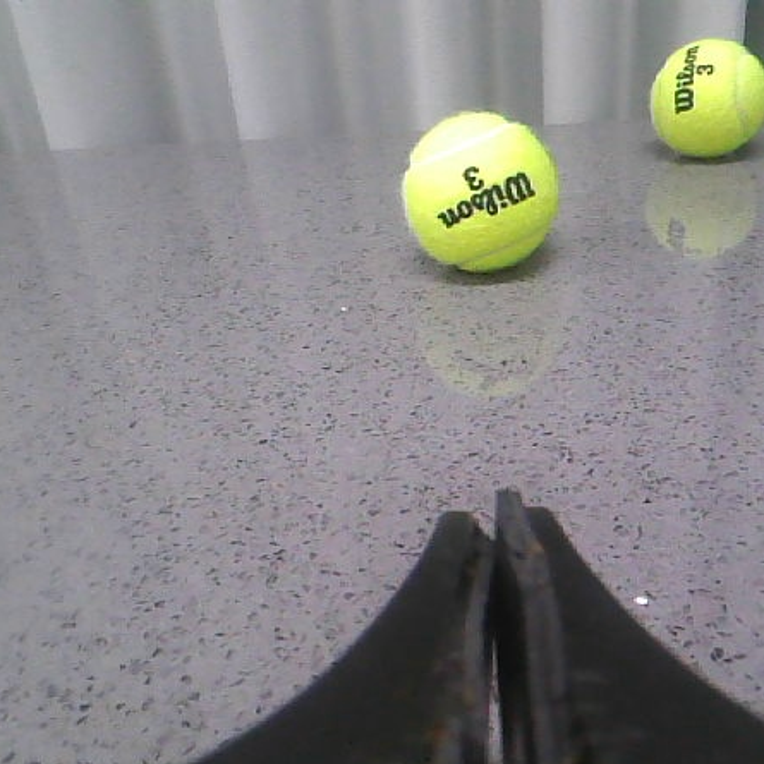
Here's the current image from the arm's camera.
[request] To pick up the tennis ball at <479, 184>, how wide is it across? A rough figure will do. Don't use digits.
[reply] Sixty-six millimetres.
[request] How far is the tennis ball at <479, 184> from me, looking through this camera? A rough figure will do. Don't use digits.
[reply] Three hundred forty-two millimetres.
